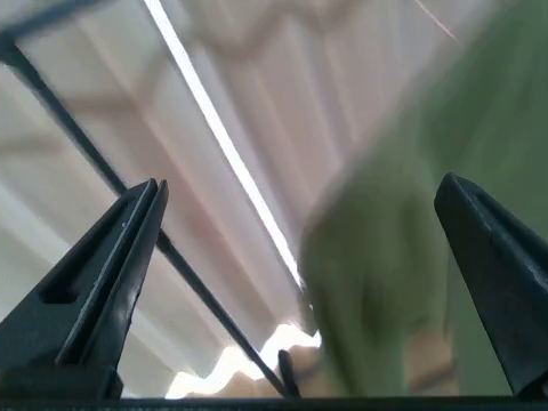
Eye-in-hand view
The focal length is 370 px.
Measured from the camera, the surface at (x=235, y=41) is 0.618m away.
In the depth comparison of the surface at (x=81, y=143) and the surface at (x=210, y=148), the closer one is the surface at (x=81, y=143).
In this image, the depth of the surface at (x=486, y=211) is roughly 0.120m.
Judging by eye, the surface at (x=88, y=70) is 0.599m from the camera.
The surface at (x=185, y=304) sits 1.014m from the camera.
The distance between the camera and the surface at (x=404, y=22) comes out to 0.679m.
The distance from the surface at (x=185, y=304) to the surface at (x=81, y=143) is 0.651m.
